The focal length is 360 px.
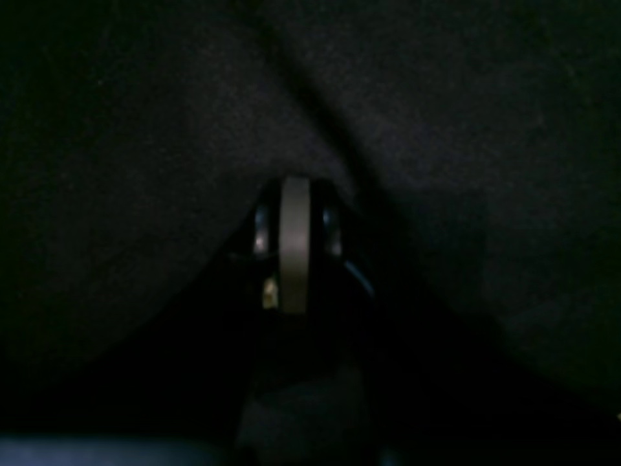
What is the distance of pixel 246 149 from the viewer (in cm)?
10.2

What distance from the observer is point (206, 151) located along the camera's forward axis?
0.103 meters

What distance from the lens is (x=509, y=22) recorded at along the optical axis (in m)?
0.088

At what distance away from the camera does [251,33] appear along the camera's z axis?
9.4cm

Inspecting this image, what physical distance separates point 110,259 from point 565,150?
5.48 inches

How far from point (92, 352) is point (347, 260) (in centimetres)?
10.7

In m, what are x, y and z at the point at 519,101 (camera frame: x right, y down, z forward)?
(0.055, -0.034, 0.093)

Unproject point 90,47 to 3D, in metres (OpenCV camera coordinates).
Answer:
(-0.062, -0.052, 0.098)

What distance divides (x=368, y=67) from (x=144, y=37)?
0.062 m

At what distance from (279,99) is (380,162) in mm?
33

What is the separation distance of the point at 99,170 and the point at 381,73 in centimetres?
8.8

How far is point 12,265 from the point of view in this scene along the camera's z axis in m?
0.120

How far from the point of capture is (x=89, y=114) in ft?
0.339

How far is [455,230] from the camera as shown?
4.10 inches

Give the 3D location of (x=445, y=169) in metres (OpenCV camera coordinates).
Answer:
(0.038, -0.018, 0.099)

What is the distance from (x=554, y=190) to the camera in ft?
0.324

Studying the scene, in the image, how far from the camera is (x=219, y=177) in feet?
0.345

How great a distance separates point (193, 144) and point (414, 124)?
0.063m
